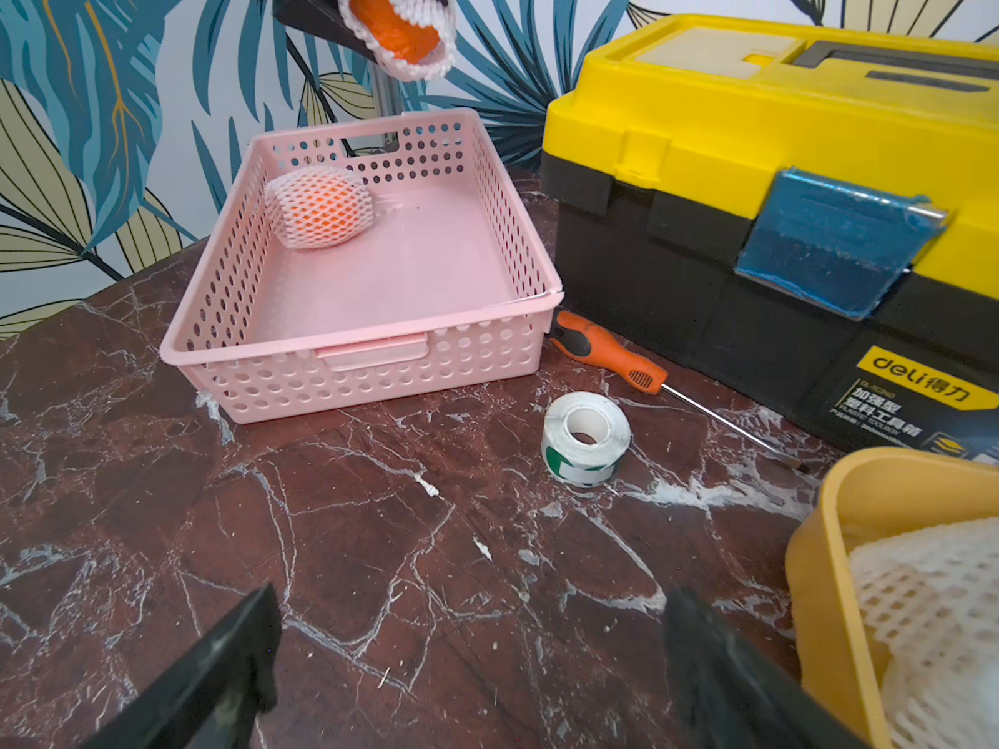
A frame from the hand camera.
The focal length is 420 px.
Q: Is the pointing axis of your fingers within 20 mm of the pink basket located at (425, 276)?
A) Yes
B) No
A: B
Q: Relative to my gripper, is the tape roll on the left or the right?
A) left
B) right
A: B
Q: How far is the tape roll in front of your fingers, counting only the direction they point?
A) 31 mm
B) 311 mm
C) 144 mm
D) 66 mm
A: C
Q: Is the orange-handled screwdriver leftward or rightward of the gripper?
A) left
B) right
A: B
